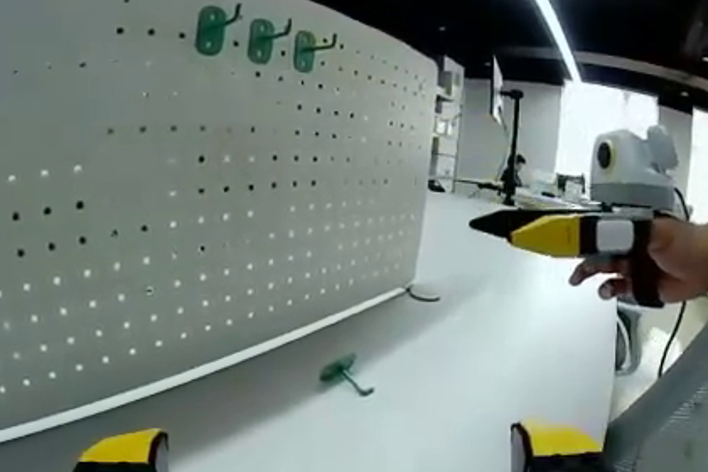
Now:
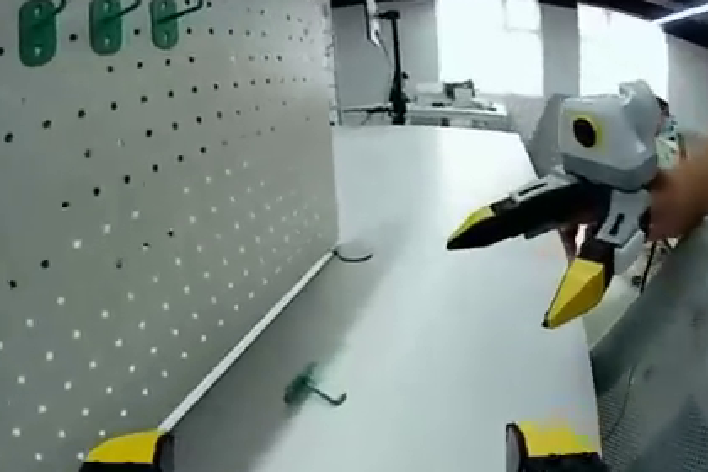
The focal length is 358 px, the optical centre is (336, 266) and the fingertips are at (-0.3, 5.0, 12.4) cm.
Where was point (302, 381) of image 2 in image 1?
[339, 368]
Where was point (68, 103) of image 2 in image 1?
[221, 90]
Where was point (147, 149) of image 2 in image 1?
[271, 145]
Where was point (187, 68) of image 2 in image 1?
[316, 92]
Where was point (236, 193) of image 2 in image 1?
[333, 203]
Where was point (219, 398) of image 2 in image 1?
[259, 364]
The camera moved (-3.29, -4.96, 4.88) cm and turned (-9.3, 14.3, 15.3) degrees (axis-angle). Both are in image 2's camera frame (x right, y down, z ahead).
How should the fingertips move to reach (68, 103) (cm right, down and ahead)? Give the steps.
In image 1: (221, 90)
Lens distortion: too large to triangulate
Depth by eye ≈ 15.0 cm
Right of the camera ≈ -15.8 cm
Down from the camera ≈ -9.6 cm
Offset = (right, down, depth) - fingertips = (-15.8, -9.6, 15.0) - (-0.3, 5.0, 12.4) = (-15.5, -14.6, 2.6) cm
Between the fingers? no
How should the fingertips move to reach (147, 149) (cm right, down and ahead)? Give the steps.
In image 1: (271, 145)
Lens distortion: too large to triangulate
Depth by eye ≈ 21.7 cm
Right of the camera ≈ -13.3 cm
Down from the camera ≈ -8.3 cm
Offset = (right, down, depth) - fingertips = (-13.3, -8.3, 21.7) - (-0.3, 5.0, 12.4) = (-13.0, -13.3, 9.3) cm
Between the fingers? no
